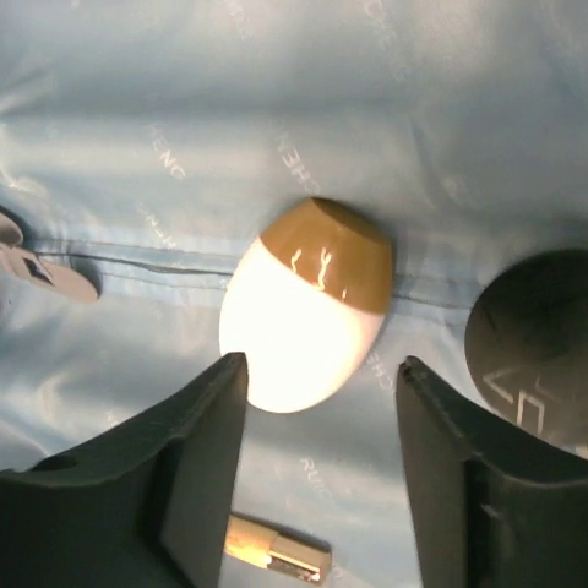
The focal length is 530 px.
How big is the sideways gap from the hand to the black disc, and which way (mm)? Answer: Right by 77 millimeters.
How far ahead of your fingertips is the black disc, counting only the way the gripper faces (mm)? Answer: 9 millimeters.
